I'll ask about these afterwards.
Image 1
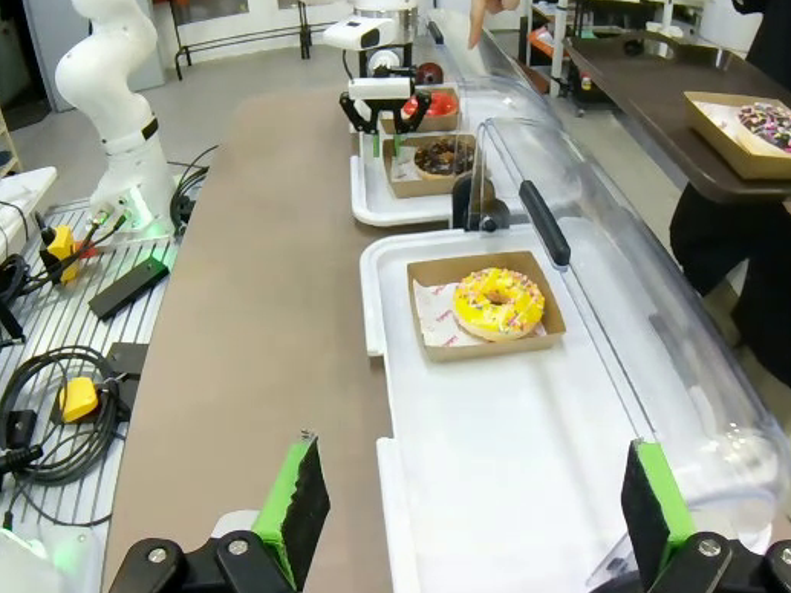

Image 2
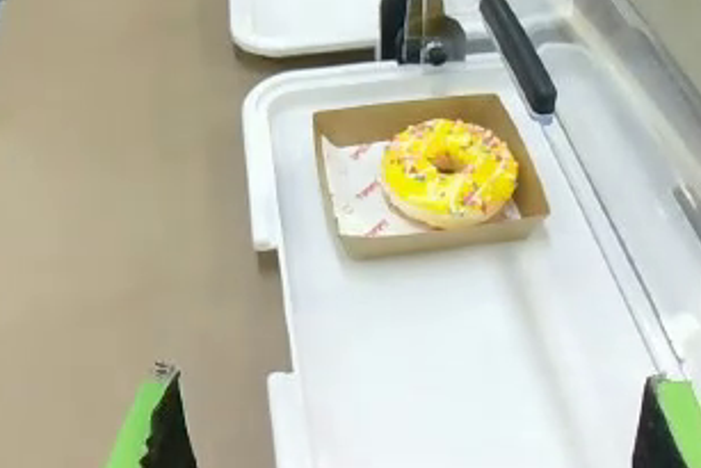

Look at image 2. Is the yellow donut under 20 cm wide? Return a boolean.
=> True
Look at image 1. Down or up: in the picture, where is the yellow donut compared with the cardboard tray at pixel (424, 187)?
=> Down.
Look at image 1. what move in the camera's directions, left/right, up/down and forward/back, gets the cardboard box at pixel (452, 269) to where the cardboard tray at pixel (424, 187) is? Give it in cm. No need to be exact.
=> Left: 4 cm, then up: 12 cm, then forward: 13 cm.
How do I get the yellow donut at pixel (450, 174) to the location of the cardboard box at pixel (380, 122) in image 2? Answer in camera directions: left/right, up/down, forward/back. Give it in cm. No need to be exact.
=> Left: 5 cm, then up: 4 cm, then forward: 5 cm.
